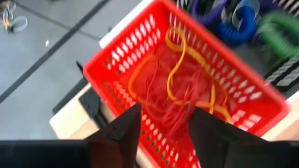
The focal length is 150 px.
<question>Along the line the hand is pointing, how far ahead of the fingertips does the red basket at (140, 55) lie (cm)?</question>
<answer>9.9 cm.</answer>
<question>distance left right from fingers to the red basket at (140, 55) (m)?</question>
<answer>Left: 0.024 m.</answer>
